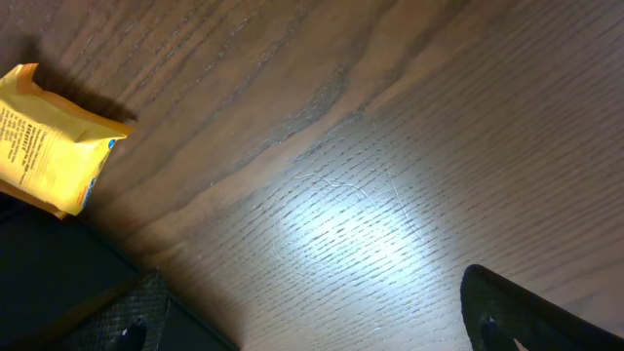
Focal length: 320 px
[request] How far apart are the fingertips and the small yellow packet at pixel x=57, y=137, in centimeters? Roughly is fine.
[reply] 14 cm
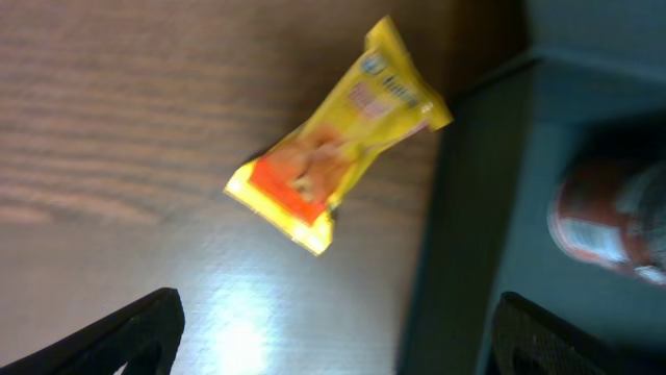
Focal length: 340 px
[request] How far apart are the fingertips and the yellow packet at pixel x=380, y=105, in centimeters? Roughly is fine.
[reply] 11 cm
